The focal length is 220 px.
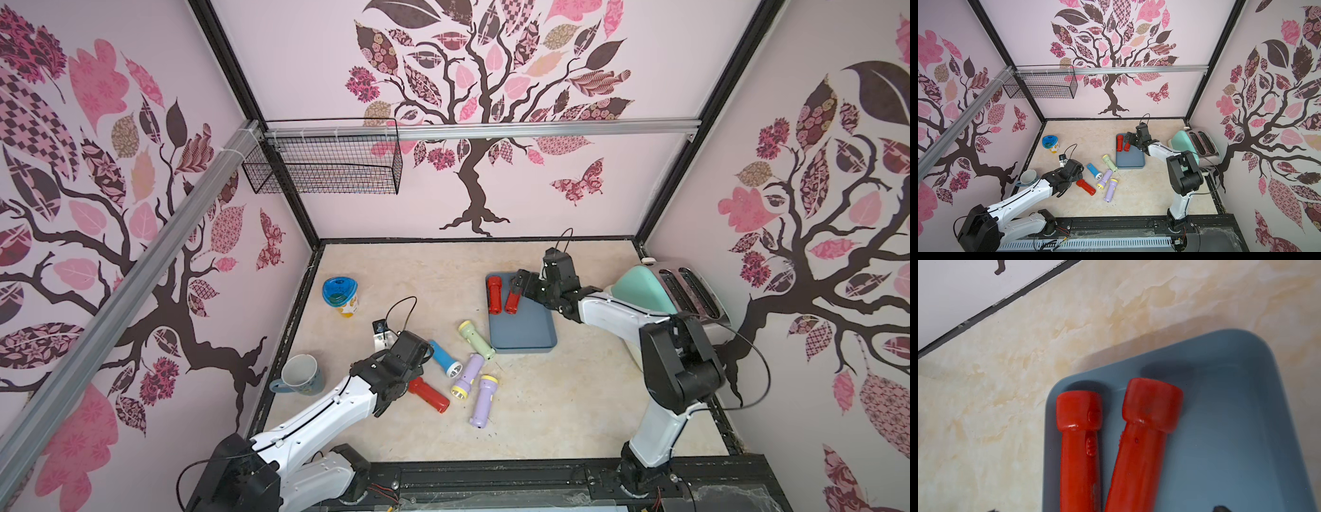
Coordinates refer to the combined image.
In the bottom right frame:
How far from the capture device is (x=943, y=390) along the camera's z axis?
41.0cm

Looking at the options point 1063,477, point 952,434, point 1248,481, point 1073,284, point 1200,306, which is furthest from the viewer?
point 952,434

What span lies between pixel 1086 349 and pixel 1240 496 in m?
0.201

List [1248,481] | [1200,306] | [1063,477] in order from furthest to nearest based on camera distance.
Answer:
[1200,306] > [1063,477] > [1248,481]

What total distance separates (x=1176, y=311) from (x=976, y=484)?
336mm

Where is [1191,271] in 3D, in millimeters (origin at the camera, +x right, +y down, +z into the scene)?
(69, -103, 223)

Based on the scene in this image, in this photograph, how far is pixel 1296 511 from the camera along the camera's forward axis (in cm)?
13.2

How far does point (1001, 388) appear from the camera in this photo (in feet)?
1.059

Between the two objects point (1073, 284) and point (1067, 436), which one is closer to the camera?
point (1067, 436)

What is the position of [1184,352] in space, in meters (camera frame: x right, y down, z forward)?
(0.049, -0.024, 0.170)

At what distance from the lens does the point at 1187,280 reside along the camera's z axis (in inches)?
8.73

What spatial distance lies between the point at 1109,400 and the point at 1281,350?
0.146m

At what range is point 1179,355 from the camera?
0.571 ft

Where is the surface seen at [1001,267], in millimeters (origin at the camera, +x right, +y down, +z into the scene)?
(-201, -184, 366)

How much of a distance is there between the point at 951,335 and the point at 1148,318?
481mm

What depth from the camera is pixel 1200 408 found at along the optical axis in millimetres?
182

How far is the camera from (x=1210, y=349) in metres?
0.167

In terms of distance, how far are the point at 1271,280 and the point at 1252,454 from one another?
0.425 ft

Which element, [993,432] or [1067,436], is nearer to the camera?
[1067,436]

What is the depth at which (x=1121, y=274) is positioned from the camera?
0.879 ft

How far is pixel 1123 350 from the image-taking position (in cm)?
23.6

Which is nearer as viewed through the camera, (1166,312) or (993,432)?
(1166,312)

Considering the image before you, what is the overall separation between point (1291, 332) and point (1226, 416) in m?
0.073
